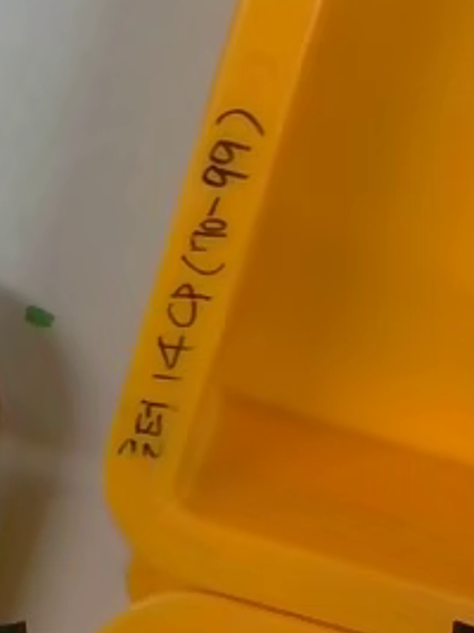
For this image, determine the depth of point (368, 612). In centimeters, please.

21.5 centimeters

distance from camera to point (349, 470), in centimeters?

25.3 centimeters

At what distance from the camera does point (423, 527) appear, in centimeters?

23.7 centimeters

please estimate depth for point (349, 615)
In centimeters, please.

21.6 centimeters

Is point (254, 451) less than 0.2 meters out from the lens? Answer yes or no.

no

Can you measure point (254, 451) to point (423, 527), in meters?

0.046 meters

